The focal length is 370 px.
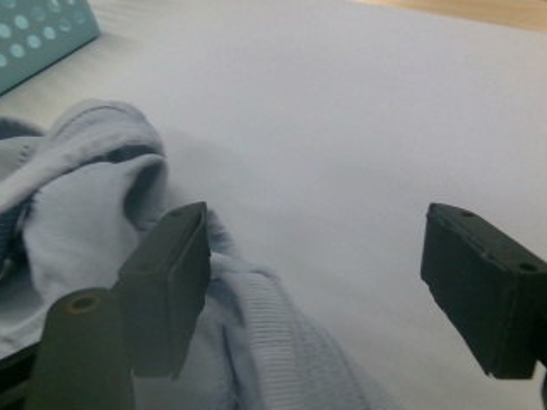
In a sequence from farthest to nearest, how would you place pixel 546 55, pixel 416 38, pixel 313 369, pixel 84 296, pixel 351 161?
1. pixel 416 38
2. pixel 546 55
3. pixel 351 161
4. pixel 313 369
5. pixel 84 296

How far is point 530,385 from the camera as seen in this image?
4.61 inches

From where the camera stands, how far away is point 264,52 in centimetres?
28.7

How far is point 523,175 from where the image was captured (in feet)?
0.594

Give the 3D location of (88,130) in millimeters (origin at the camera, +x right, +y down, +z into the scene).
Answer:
(-82, -33, 165)

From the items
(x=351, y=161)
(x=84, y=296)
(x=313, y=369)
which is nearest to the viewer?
(x=84, y=296)

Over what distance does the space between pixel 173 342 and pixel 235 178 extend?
141mm

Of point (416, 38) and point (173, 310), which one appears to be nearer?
point (173, 310)

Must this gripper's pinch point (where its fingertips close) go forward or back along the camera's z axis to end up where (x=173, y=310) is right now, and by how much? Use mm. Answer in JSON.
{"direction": "back", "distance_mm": 42}

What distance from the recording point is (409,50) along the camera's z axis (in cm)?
26.4

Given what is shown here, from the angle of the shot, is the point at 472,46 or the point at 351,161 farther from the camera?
the point at 472,46

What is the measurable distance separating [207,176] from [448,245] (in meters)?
0.147

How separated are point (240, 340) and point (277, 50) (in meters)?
0.235

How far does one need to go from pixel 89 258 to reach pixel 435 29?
0.283 m

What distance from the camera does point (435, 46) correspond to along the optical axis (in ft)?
0.858

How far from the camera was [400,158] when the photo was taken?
0.199 meters

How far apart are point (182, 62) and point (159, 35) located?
60 millimetres

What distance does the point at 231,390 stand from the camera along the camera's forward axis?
112 mm

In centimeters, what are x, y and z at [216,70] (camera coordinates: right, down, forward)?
(-4.3, -10.0, 27.8)

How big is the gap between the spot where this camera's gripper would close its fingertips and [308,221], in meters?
0.069

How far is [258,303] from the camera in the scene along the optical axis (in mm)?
103

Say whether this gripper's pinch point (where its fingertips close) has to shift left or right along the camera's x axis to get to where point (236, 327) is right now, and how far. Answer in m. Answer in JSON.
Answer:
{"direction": "left", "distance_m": 0.023}

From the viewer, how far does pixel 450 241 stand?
87 millimetres

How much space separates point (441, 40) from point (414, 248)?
0.604ft

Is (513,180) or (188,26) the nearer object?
(513,180)

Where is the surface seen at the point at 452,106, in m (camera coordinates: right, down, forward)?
(0.107, -0.059, 0.220)

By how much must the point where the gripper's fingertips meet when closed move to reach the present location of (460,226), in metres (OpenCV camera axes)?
(0.032, -0.001, -0.027)
